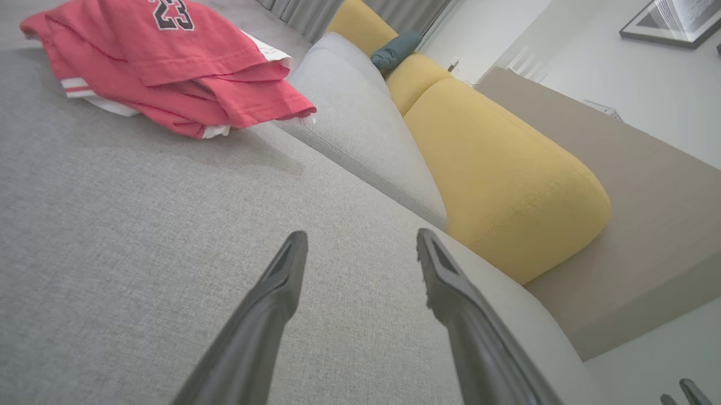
> As seen in the photo, which lies farther from the camera: the teal pillow at (394, 47) or the grey cushion at (361, 130)? Answer in a sentence.
I'd go with the teal pillow.
> Can you tell how far the yellow cushion at (495, 168) is from the camera? Tell me briefly.
Around 82.5 cm.
> The spot at pixel (483, 329) — depth? Tell me briefly.
6.5 cm or so.
> how far the teal pillow at (394, 47) from the spot at pixel (483, 329)
Tell me briefly.
Just about 261.6 cm.
> Looking at this photo, what's the depth of the spot at pixel (435, 355)? Tell me briefly.
Maybe 28.1 cm.
> Based on this photo, what's the distance between the yellow cushion at (495, 168) and the grey cushion at (361, 130)? Tell me briefly.
Best guess: 42.6 cm.
> What's the depth to the spot at pixel (492, 97)? Tell me briefly.
Approximately 159.1 cm.
